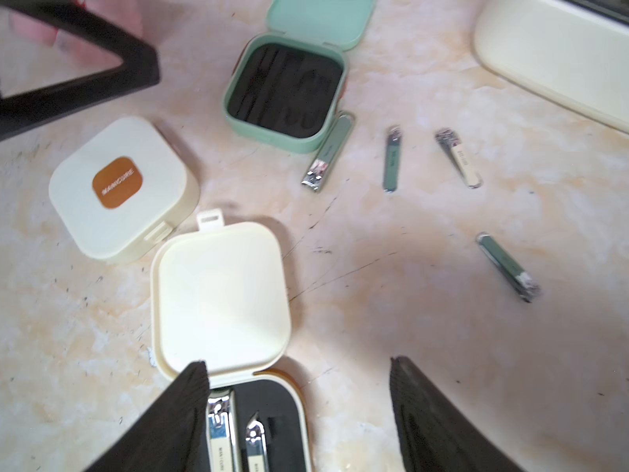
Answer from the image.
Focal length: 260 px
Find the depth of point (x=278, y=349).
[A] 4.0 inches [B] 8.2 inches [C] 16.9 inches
[B] 8.2 inches
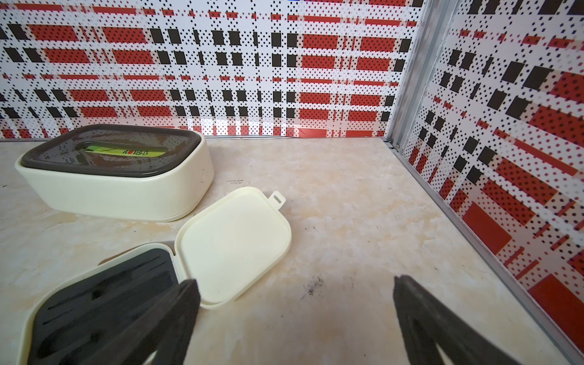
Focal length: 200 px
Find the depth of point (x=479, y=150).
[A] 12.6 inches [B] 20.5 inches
[A] 12.6 inches
